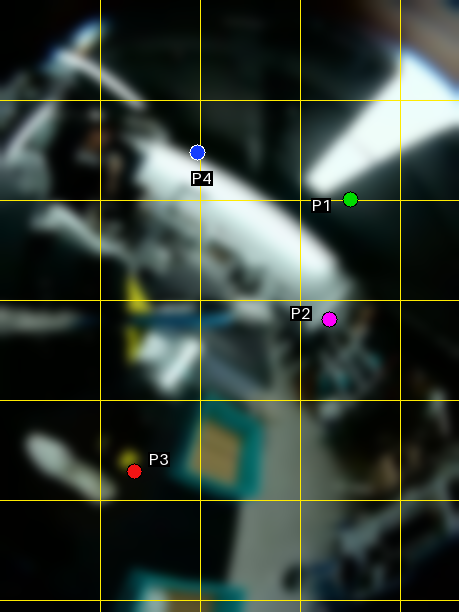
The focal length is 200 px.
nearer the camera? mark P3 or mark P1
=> mark P3
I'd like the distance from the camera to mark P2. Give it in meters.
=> 4.54 m
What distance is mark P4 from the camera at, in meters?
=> 3.72 m
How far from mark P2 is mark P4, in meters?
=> 5.43 m
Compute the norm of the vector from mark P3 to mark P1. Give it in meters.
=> 4.37 m
